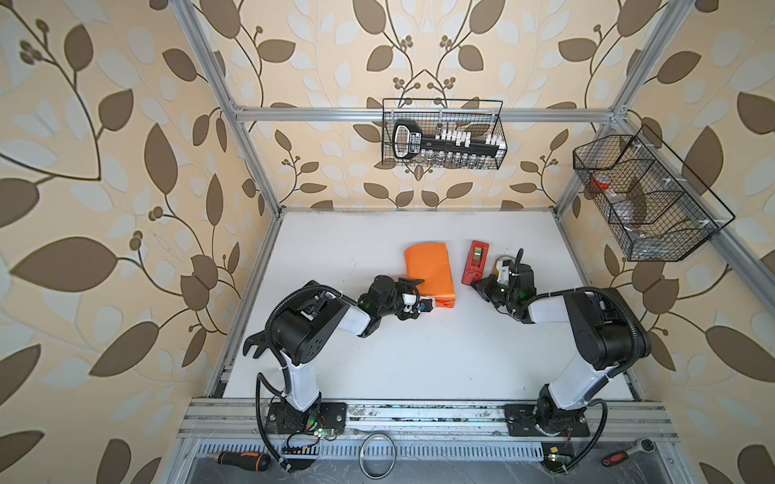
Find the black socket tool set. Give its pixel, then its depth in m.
(409, 141), 0.854 m
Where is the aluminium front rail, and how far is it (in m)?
(201, 420), 0.768 m
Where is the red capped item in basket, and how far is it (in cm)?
(599, 183), 81.6 cm
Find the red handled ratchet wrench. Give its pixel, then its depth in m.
(647, 445), 0.708 m
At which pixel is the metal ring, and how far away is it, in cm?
(370, 435), 69.0 cm
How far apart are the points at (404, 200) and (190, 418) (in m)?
0.96
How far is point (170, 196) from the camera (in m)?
0.71
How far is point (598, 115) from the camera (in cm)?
92.5
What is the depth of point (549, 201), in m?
1.23
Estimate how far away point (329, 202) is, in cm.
123.6
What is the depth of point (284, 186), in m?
1.18
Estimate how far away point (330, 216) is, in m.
1.22
